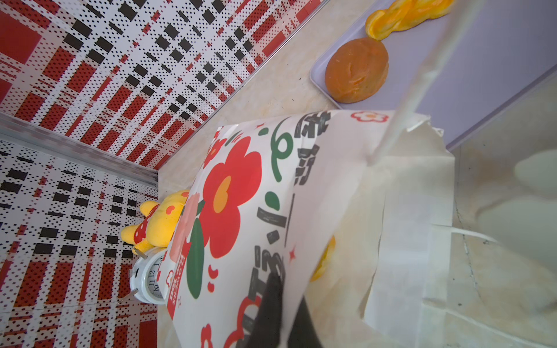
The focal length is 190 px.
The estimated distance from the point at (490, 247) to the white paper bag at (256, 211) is 0.223 m.
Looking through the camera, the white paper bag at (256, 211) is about 0.117 m away.
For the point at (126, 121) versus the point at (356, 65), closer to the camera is the point at (356, 65).
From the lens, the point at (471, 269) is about 0.182 m away.
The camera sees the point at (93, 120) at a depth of 0.470 m.
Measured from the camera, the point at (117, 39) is 0.394 m away.
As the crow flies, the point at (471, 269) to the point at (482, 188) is 0.076 m.
